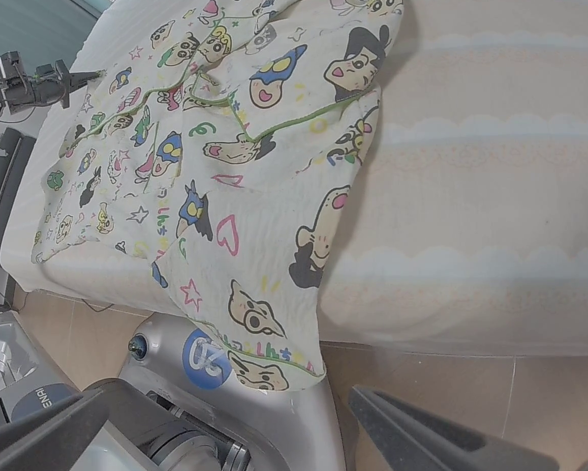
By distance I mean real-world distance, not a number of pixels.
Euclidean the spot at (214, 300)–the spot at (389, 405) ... 13.7 cm
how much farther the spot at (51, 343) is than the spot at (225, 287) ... 77.9 cm
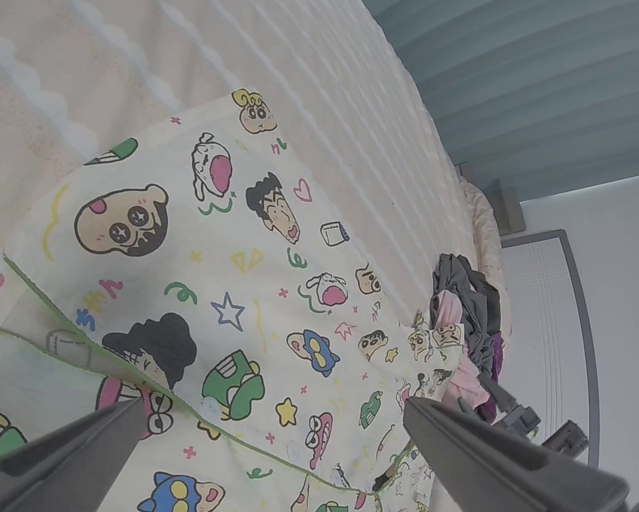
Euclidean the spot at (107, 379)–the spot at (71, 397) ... 2.1 cm
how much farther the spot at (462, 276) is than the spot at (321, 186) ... 32.9 cm
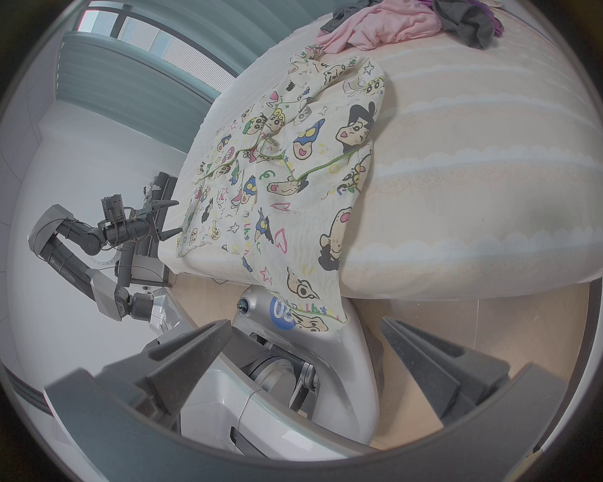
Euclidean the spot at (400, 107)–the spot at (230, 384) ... 38.8 cm
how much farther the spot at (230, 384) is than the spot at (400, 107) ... 2.2 cm
